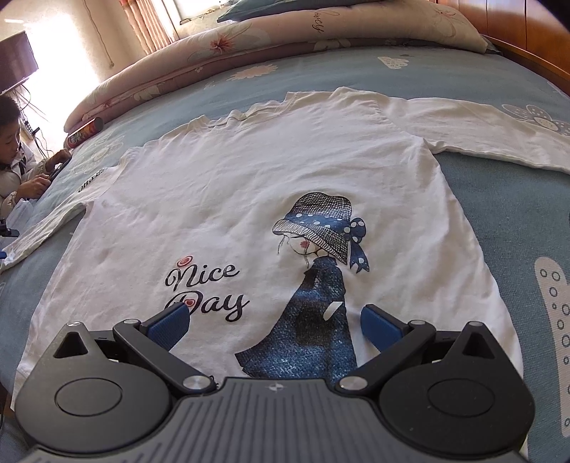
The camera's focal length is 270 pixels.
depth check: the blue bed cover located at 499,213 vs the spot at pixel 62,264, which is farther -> the spot at pixel 62,264
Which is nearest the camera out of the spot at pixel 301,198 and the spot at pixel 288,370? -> the spot at pixel 288,370
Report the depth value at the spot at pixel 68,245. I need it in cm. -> 29.7 centimeters
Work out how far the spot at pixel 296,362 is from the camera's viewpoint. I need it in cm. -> 14.0 centimeters
